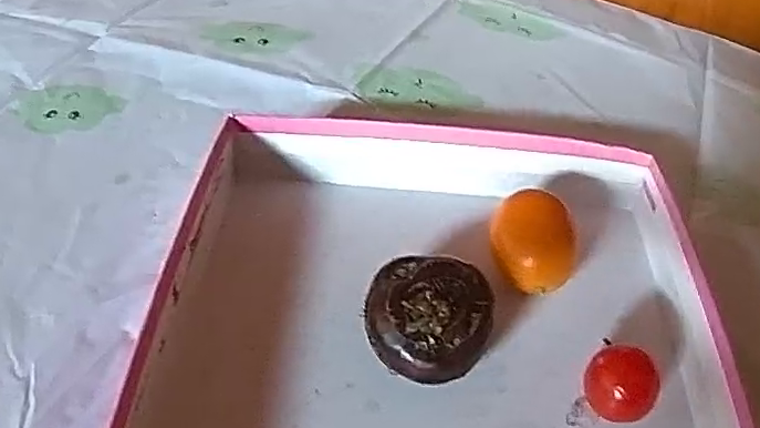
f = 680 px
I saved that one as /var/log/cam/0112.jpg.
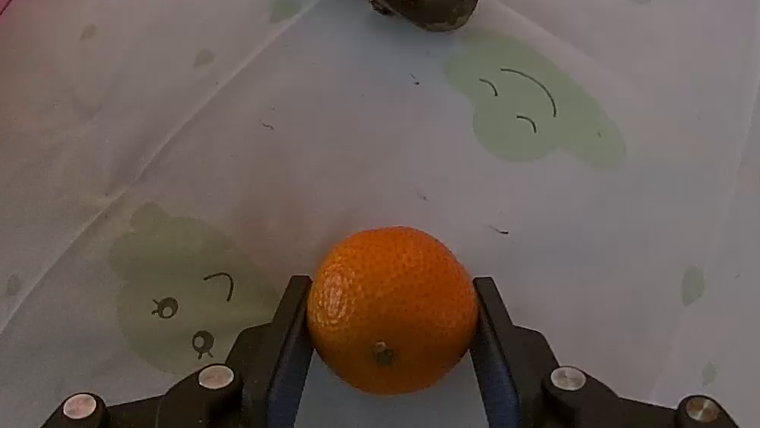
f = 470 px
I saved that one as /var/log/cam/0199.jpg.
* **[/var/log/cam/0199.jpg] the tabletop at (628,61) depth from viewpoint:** 6.4 inches
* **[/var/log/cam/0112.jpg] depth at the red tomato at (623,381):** 7.8 inches
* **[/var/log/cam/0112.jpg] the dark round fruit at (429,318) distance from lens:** 8.3 inches
